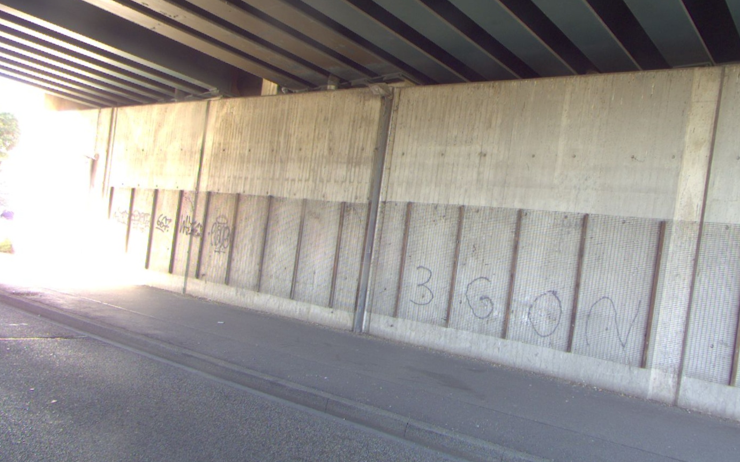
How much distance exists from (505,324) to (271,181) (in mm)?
6119

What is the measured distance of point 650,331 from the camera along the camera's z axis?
6835mm

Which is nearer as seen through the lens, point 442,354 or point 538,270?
point 538,270

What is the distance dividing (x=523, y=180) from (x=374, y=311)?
354 centimetres

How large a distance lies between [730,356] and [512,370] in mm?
2976

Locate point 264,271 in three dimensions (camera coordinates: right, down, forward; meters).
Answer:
(-2.24, 0.85, 11.67)

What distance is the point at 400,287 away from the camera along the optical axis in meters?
9.43

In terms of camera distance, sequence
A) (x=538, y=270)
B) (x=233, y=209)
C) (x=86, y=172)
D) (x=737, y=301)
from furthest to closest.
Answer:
(x=86, y=172) > (x=233, y=209) > (x=538, y=270) > (x=737, y=301)

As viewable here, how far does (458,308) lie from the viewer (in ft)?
28.6

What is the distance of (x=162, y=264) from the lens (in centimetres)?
1393

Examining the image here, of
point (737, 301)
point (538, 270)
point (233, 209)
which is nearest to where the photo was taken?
point (737, 301)

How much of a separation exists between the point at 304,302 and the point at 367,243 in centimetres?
199

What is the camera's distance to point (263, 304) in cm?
1156

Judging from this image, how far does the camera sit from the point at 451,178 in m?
9.09

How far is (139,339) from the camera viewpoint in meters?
7.72

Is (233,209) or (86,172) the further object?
(86,172)

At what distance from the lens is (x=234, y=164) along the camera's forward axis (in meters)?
12.7

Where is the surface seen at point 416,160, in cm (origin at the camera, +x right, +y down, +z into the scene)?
(84, -121, 960)

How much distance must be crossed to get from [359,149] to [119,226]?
329 inches

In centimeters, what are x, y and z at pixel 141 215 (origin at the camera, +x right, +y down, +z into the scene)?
(-598, -35, 1484)

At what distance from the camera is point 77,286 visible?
42.2ft

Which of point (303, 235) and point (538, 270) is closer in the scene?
point (538, 270)

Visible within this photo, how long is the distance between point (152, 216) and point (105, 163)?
303 cm
